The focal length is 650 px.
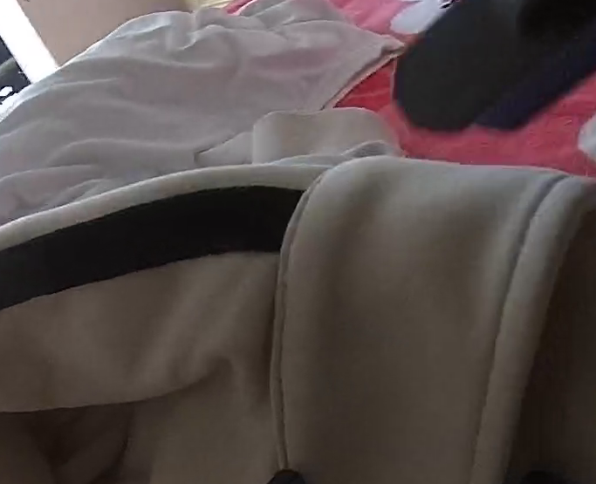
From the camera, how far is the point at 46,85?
54.5cm

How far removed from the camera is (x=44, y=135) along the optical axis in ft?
1.718

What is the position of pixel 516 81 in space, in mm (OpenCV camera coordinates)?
(59, -46, 171)

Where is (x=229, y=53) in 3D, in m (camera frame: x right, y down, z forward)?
(-0.065, -0.170, 0.570)

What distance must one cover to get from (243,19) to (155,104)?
12.4 cm

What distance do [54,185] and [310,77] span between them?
0.237 meters

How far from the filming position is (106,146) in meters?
0.522

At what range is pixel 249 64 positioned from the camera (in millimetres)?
568

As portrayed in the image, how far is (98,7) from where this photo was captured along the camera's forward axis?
1707 mm

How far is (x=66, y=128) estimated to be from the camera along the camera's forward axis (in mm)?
531

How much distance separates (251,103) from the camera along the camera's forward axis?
54.5cm

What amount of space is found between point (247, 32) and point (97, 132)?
6.47 inches

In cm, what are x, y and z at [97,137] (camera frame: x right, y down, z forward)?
(-17.2, -9.1, 53.2)

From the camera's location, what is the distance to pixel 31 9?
159.4 centimetres

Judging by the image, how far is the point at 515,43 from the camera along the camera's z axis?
16.5 centimetres
